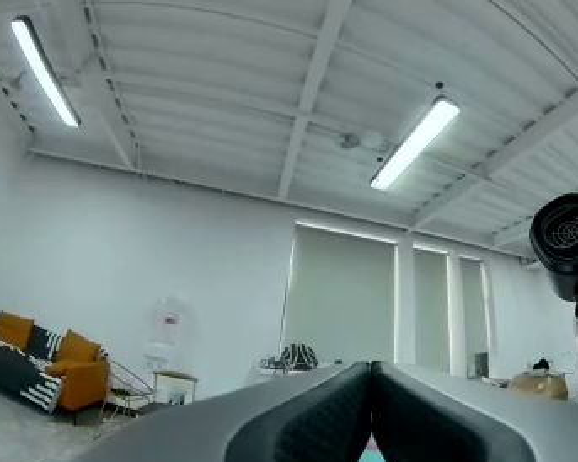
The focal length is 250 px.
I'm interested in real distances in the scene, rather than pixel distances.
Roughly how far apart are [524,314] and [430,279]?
263.8cm

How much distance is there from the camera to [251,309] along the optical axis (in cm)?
344.9

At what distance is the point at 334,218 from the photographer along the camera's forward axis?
4.087 m

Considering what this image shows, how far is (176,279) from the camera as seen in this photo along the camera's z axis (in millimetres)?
3445

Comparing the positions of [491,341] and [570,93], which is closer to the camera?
[570,93]

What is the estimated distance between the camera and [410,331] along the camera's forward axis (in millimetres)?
3502

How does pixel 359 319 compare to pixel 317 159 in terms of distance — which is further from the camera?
pixel 359 319

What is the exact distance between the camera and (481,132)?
2033mm

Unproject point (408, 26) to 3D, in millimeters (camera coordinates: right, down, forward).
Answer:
(740, -1500, 1410)

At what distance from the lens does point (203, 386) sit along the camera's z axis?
2987 mm

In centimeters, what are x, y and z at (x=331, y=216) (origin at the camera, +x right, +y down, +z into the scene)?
(66.5, -23.5, 408.6)

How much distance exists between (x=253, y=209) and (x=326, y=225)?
113.0cm

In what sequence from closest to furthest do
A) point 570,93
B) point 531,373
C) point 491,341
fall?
point 570,93, point 531,373, point 491,341

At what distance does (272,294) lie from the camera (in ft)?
11.659

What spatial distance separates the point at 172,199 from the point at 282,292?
2071 mm

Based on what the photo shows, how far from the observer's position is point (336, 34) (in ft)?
4.944

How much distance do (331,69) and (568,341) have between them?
6485mm

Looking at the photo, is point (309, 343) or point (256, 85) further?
point (309, 343)

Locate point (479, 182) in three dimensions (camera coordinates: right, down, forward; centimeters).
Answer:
(226.7, -62.9, 249.3)

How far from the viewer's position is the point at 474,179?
254.7cm

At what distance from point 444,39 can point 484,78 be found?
0.526 m

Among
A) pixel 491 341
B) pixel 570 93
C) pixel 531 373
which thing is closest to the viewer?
pixel 570 93

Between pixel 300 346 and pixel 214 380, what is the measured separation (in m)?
1.210
